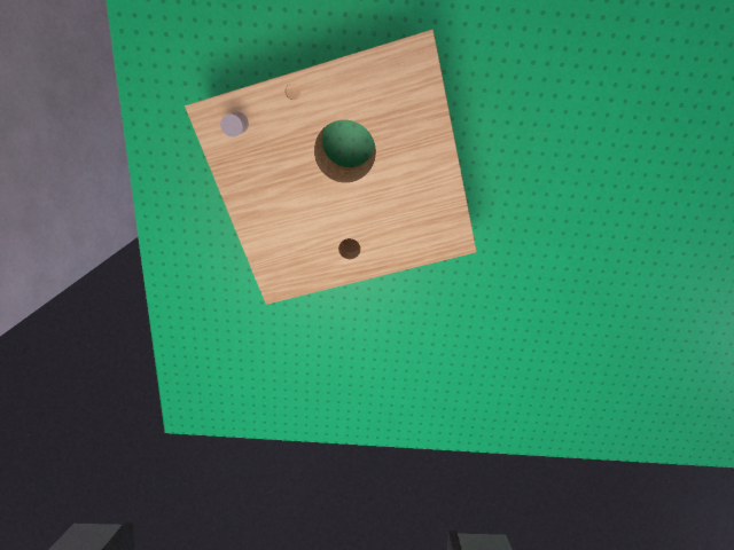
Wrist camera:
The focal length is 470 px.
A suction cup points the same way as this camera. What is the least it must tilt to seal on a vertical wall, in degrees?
66
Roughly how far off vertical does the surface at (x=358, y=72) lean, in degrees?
90
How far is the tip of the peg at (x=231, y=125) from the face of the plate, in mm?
18
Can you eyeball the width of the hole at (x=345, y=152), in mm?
46
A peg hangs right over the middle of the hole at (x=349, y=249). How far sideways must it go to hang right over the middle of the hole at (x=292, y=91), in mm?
123
